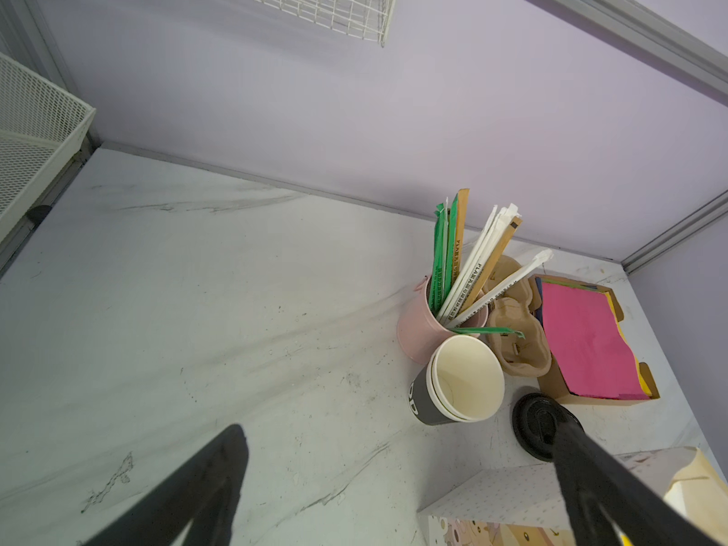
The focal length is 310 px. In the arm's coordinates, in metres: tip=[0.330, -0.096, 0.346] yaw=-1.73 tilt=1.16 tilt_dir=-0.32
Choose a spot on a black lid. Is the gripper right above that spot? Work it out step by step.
Black lid: at (538, 414)
Spot straight below the gripper: (305, 500)
Error right in the image ≈ 0.322 m
Error up in the image ≈ 0.102 m
Image right, in the arm's axes = (cos(yaw), sin(yaw)) = (cos(-1.73), sin(-1.73)) = (-0.159, -0.987)
Image up, in the arm's axes = (-sin(yaw), cos(yaw)) = (0.987, -0.159)
Move = error right * image right + error up * image up = 0.322 * (-0.159, -0.987) + 0.102 * (0.987, -0.159) = (0.049, -0.334) m
Goal = tip + move = (0.330, -0.096) + (0.049, -0.334) = (0.379, -0.430) m
Distance to move = sqrt(0.049^2 + (-0.334)^2) = 0.338 m
Lined up (within 0.02 m)? 0.338 >= 0.02, so no
